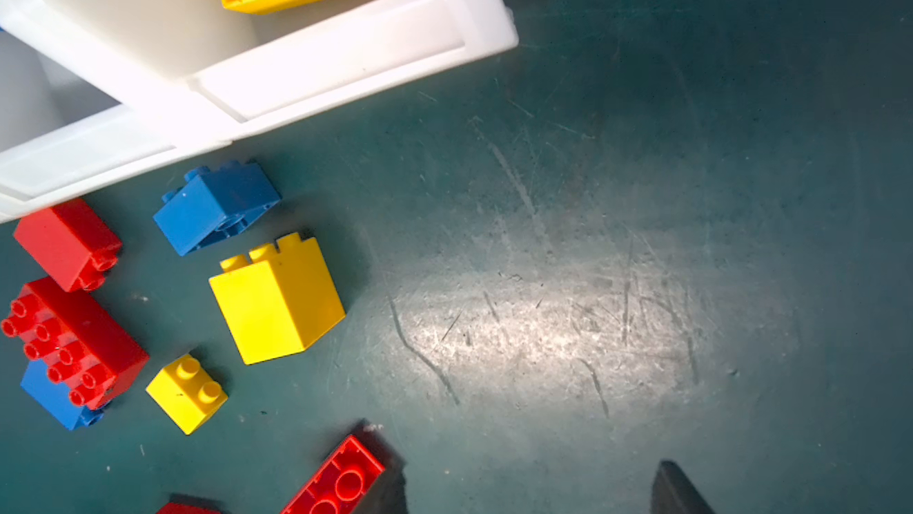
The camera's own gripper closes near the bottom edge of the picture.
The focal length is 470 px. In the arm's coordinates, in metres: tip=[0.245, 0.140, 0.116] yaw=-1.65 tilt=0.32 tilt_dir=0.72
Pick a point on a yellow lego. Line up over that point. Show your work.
Yellow lego: pixel (275, 291)
Spot straight below the gripper: (570, 298)
Gap right in the picture: about -0.120 m
Gap up in the picture: about 0.005 m
Picture right, in the arm's axes = (cos(yaw), sin(yaw)) = (cos(-1.65), sin(-1.65)) = (-0.079, -0.997)
Picture up, in the arm's axes = (-sin(yaw), cos(yaw)) = (0.997, -0.079)
Move = gap right * picture right + gap up * picture up = -0.120 * (-0.079, -0.997) + 0.005 * (0.997, -0.079) = (0.014, 0.119) m
Goal = tip + move = (0.245, 0.140) + (0.014, 0.119) = (0.259, 0.259) m
Distance to move = sqrt(0.014^2 + 0.119^2) = 0.120 m
Lined up before moving (within 0.02 m)? 0.120 >= 0.02, so no
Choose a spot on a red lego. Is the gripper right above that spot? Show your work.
Red lego: pixel (330, 495)
Spot straight below the gripper: (570, 298)
Gap right in the picture: about -0.113 m
Gap up in the picture: about -0.099 m
Picture right, in the arm's axes = (cos(yaw), sin(yaw)) = (cos(-1.65), sin(-1.65)) = (-0.079, -0.997)
Picture up, in the arm's axes = (-sin(yaw), cos(yaw)) = (0.997, -0.079)
Move = gap right * picture right + gap up * picture up = -0.113 * (-0.079, -0.997) + (-0.099) * (0.997, -0.079) = (-0.090, 0.120) m
Goal = tip + move = (0.245, 0.140) + (-0.090, 0.120) = (0.155, 0.260) m
Distance to move = sqrt((-0.090)^2 + 0.120^2) = 0.150 m
Lined up (within 0.02 m)? 0.150 >= 0.02, so no
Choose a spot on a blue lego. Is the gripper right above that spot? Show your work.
Blue lego: pixel (210, 211)
Spot straight below the gripper: (570, 298)
Gap right in the picture: about -0.142 m
Gap up in the picture: about 0.036 m
Picture right, in the arm's axes = (cos(yaw), sin(yaw)) = (cos(-1.65), sin(-1.65)) = (-0.079, -0.997)
Picture up, in the arm's axes = (-sin(yaw), cos(yaw)) = (0.997, -0.079)
Move = gap right * picture right + gap up * picture up = -0.142 * (-0.079, -0.997) + 0.036 * (0.997, -0.079) = (0.047, 0.139) m
Goal = tip + move = (0.245, 0.140) + (0.047, 0.139) = (0.292, 0.279) m
Distance to move = sqrt(0.047^2 + 0.139^2) = 0.147 m
Lined up (within 0.02 m)? 0.147 >= 0.02, so no
